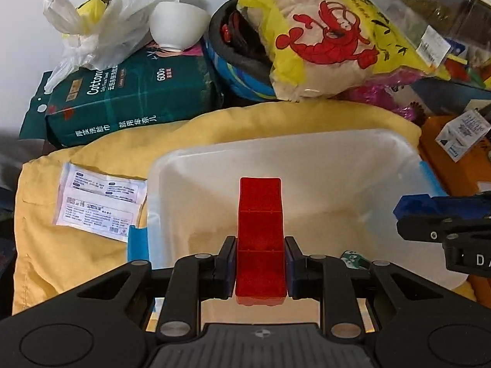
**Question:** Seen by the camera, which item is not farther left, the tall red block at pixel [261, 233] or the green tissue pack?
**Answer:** The tall red block.

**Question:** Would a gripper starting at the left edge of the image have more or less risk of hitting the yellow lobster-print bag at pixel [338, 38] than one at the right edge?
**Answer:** Less.

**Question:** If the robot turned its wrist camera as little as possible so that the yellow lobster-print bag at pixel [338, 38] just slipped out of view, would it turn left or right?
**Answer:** Left.

